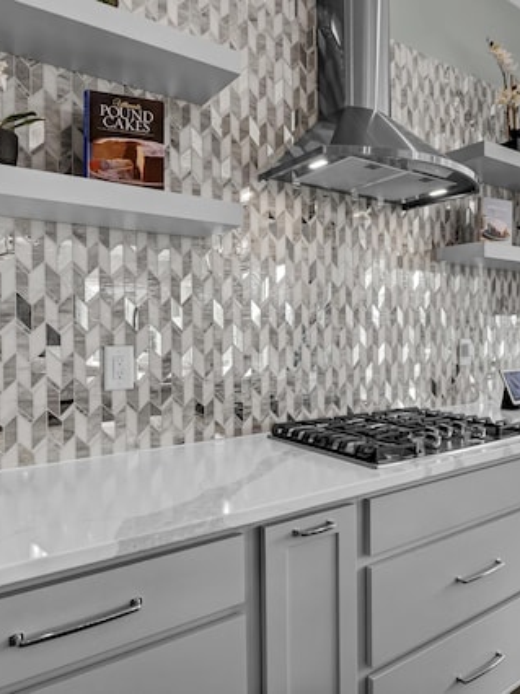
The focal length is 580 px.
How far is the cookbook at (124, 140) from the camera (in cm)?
156.6
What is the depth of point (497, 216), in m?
2.623
